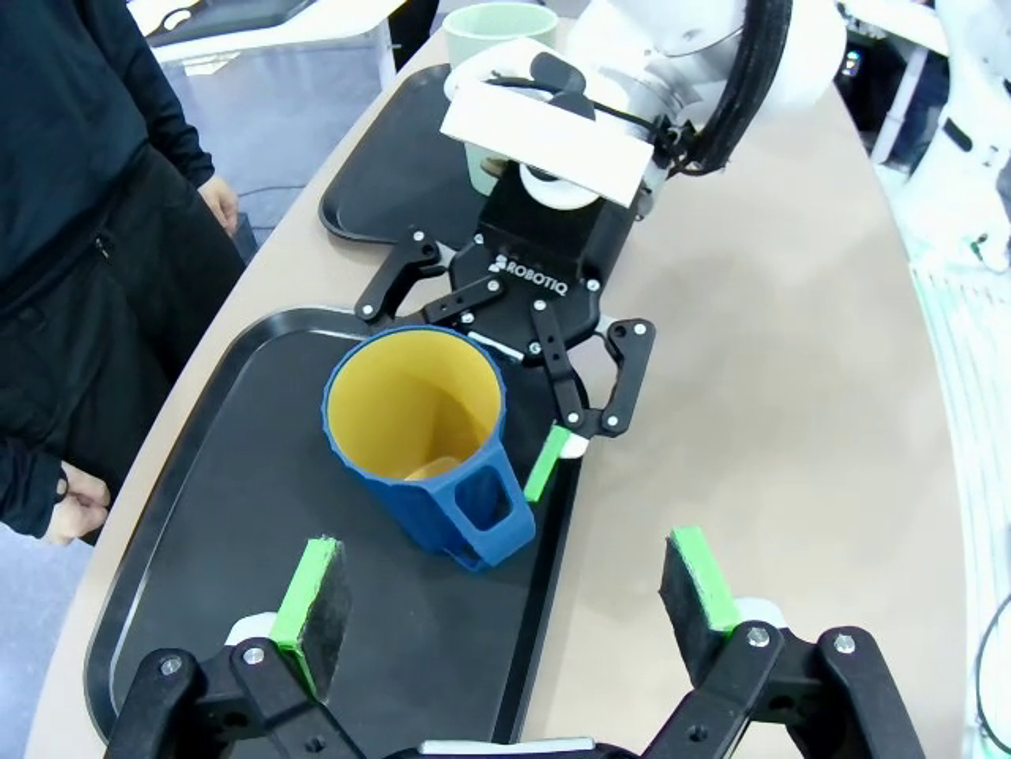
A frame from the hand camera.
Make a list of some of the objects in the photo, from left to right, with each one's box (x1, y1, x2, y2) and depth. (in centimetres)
1. black tray: [85, 308, 578, 757], 28.9 cm
2. black tray: [319, 65, 487, 250], 52.1 cm
3. blue mug: [322, 327, 536, 571], 30.2 cm
4. light green cup: [442, 2, 558, 196], 39.7 cm

